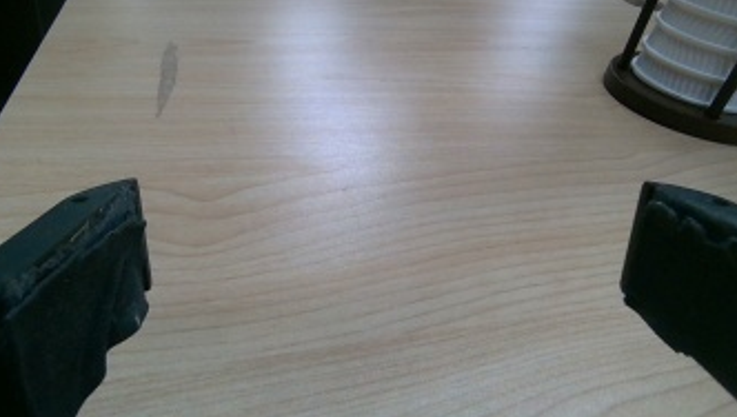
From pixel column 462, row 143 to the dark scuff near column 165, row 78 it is 17 centimetres.
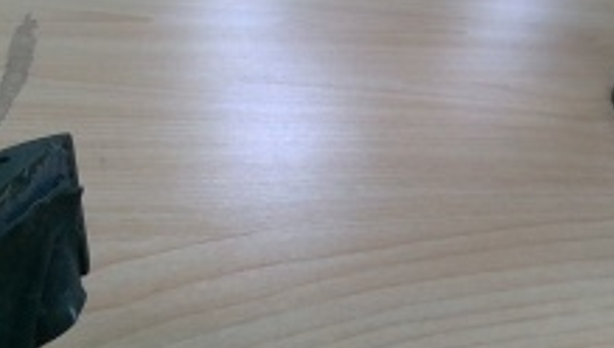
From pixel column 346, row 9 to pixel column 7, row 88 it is 19 centimetres.
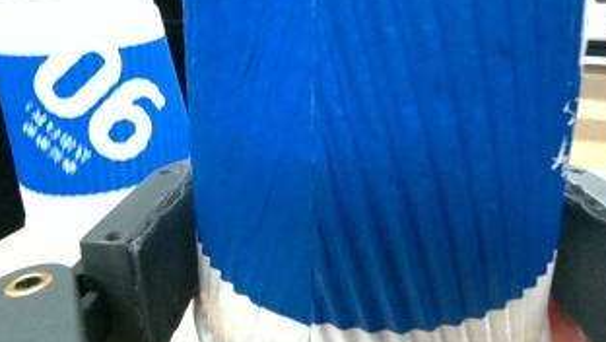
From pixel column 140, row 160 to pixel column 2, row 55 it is 6 centimetres.
